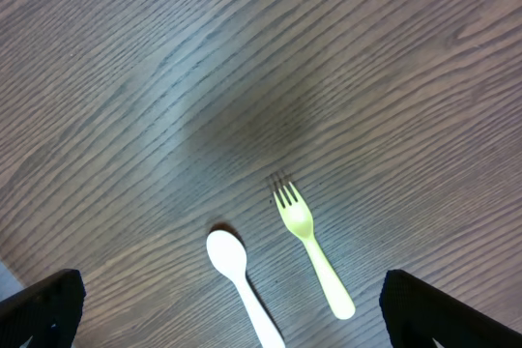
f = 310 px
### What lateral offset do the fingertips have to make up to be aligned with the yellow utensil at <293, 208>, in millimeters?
right 58 millimeters

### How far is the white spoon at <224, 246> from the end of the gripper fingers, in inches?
~7.9 inches

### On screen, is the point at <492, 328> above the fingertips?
no

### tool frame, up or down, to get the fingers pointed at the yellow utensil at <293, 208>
down

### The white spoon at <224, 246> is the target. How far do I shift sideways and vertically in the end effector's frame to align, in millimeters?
left 4 millimeters, down 112 millimeters

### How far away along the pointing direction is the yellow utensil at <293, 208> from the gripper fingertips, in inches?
~6.7 inches

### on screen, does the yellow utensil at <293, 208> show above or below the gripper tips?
above

